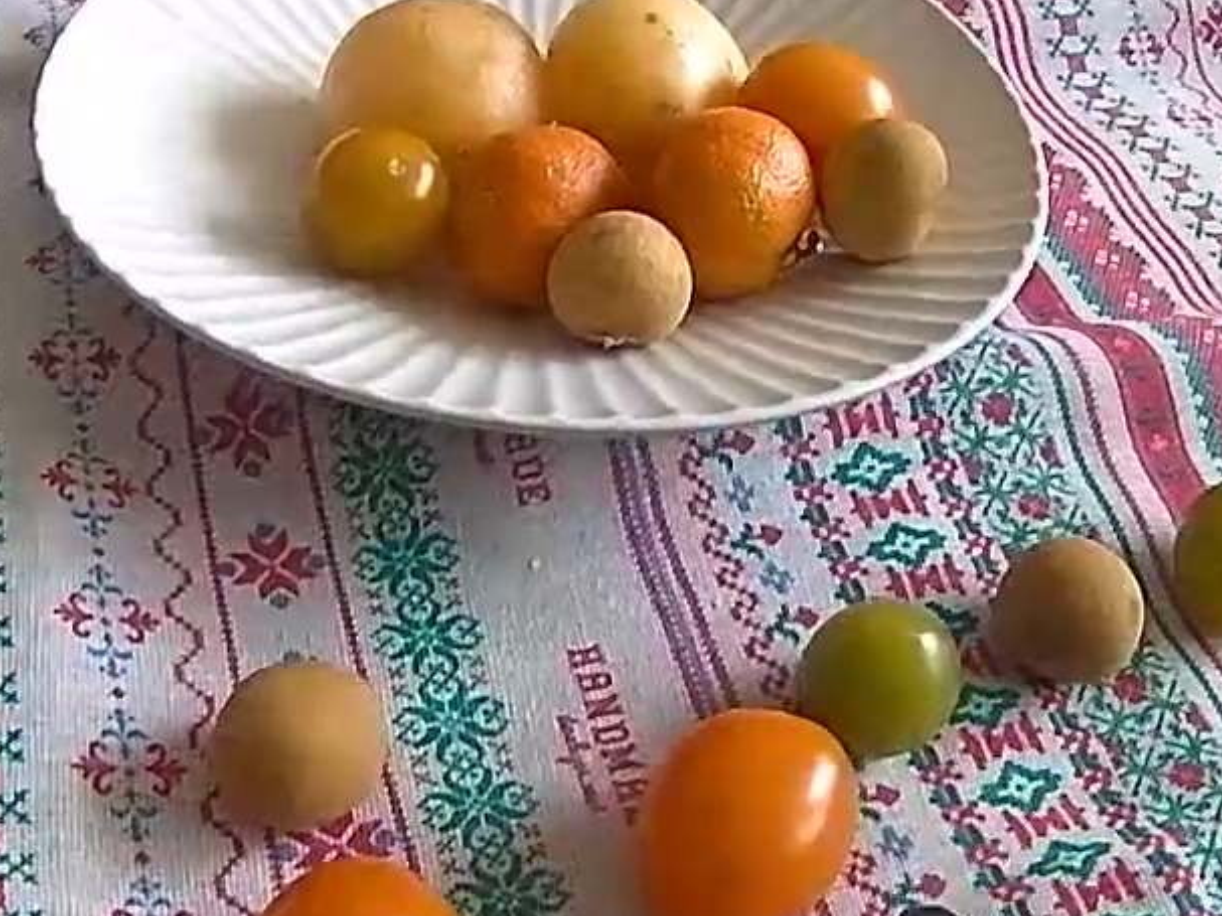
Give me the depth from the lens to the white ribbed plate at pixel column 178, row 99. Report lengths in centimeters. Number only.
32.1
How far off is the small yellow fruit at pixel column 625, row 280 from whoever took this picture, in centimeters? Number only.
26.7
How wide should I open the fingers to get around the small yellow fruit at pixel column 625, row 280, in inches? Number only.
1.0
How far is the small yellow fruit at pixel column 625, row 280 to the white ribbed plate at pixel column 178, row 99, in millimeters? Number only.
117
